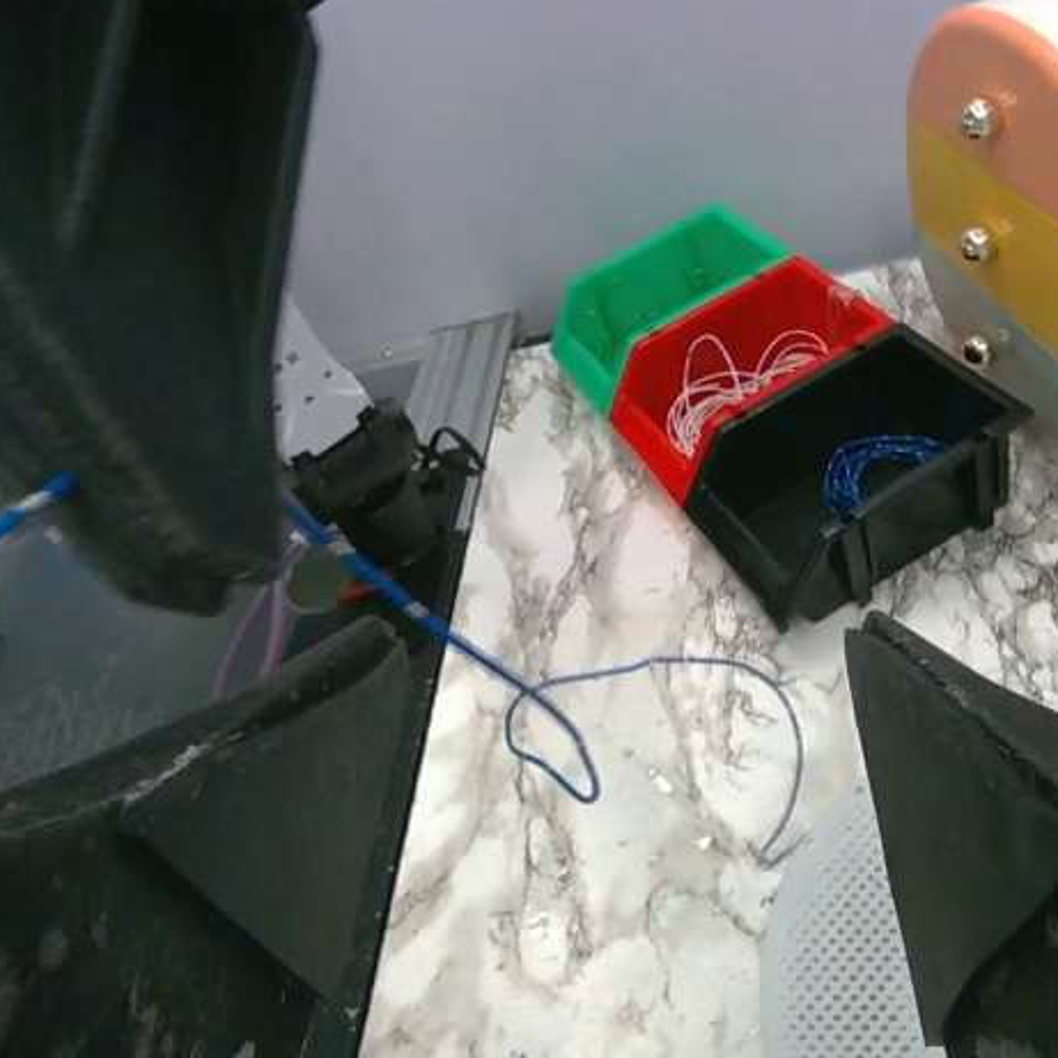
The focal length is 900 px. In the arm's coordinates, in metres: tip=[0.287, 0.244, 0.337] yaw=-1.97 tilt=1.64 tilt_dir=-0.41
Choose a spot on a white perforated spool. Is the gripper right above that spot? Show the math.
White perforated spool: at (836, 971)
Where the gripper would land: below the picture
Error right in the picture ≈ 0.006 m
Error up in the picture ≈ 0.045 m
Picture right, in the arm's axes = (cos(yaw), sin(yaw)) = (cos(-1.97), sin(-1.97)) = (-0.389, -0.921)
Picture up, in the arm's axes = (-sin(yaw), cos(yaw)) = (0.921, -0.389)
Move = error right · picture right + error up · picture up = 0.006 · (-0.389, -0.921) + 0.045 · (0.921, -0.389) = (0.039, -0.023) m
Target = tip + move = (0.287, 0.244) + (0.039, -0.023) = (0.326, 0.221) m
Distance to move = √(0.039² + (-0.023)²) = 0.045 m
Lined up (within 0.02 m)? 0.045 ≥ 0.02, so no
